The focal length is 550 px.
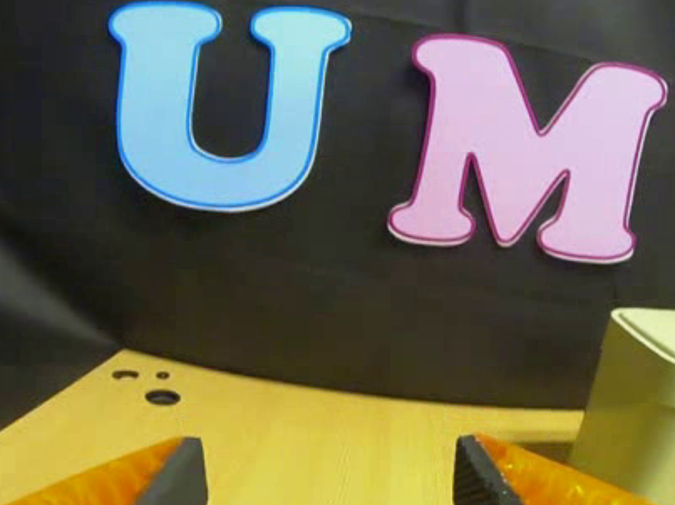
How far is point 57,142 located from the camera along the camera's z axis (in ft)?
2.361

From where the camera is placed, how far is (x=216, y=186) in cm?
71.9

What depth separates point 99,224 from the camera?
75.9 centimetres

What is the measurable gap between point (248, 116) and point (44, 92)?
0.331 meters

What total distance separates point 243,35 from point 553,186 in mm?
475

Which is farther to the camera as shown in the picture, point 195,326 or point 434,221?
point 195,326

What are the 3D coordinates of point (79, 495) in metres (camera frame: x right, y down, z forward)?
(-0.063, 0.070, 0.110)

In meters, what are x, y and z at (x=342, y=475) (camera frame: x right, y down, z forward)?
(0.005, 0.328, 0.645)

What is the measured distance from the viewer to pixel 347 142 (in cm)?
69.7

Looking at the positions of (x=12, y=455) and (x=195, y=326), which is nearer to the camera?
(x=12, y=455)

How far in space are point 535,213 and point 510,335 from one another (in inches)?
8.54

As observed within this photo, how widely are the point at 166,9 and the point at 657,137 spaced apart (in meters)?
0.714

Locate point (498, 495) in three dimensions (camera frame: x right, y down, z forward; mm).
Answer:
(39, 69, 118)

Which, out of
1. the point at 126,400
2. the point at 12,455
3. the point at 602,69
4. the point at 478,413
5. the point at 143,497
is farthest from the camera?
the point at 478,413

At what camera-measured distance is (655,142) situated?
25.24 inches

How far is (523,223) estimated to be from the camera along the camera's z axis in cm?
69.7

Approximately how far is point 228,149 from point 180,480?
628 mm

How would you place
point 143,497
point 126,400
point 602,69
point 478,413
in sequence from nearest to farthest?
point 143,497 → point 602,69 → point 126,400 → point 478,413

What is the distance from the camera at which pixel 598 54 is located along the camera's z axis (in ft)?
2.045

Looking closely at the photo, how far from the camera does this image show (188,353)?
0.890 metres

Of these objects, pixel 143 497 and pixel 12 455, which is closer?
pixel 143 497

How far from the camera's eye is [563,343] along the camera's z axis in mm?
764

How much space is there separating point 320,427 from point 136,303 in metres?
0.365
